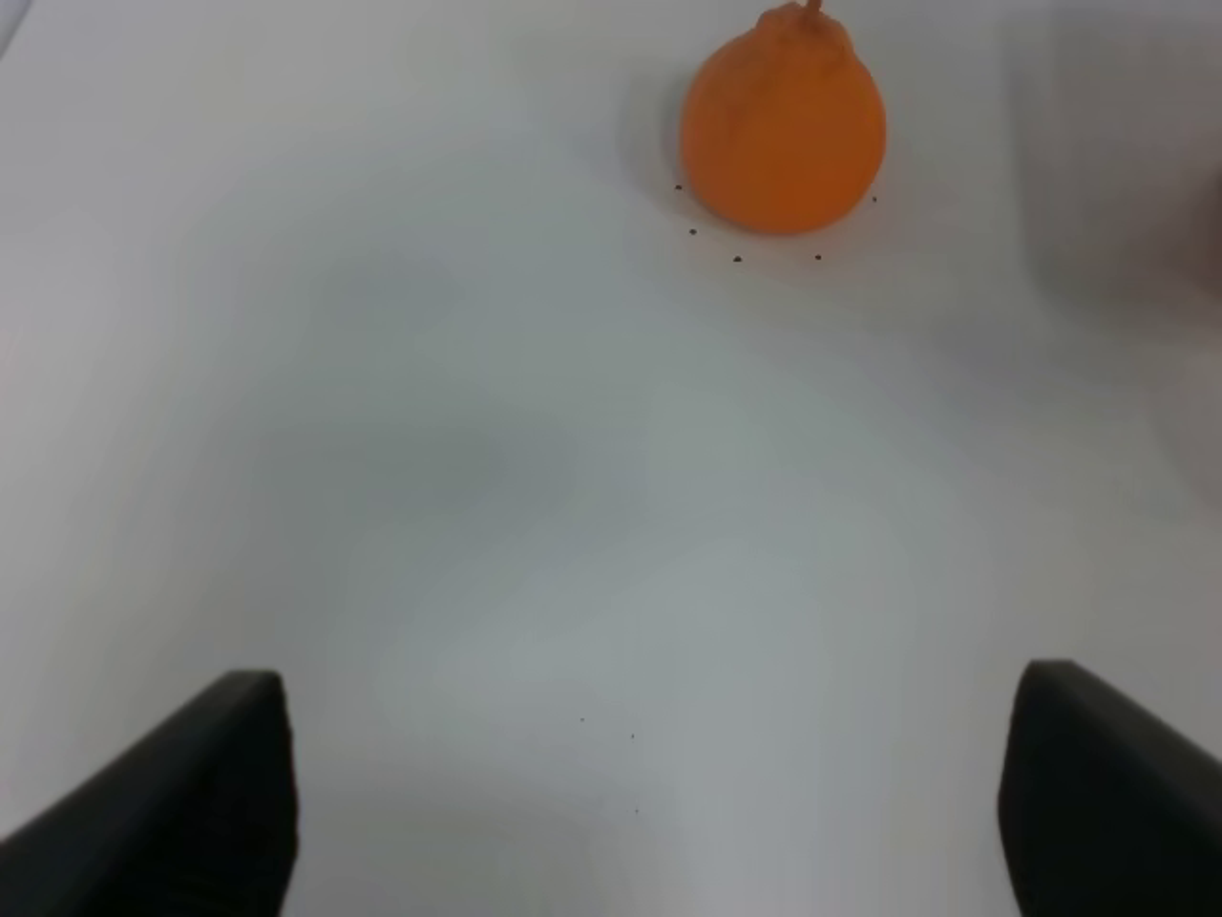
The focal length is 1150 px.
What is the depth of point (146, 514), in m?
0.40
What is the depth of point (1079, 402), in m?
0.43
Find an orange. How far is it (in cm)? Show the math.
Position in the image: (783, 130)
Edge pixels: (697, 199), (865, 67)
Size in pixels = sqrt((865 - 697)^2 + (199 - 67)^2) = 214 px
Actual size ≈ 8.0 cm
Depth = focal length * actual size / size in pixels = 1150 * 8.0 / 214 = 43.0 cm
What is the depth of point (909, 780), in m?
0.35
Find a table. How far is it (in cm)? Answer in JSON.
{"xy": [575, 497], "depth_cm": 40.2}
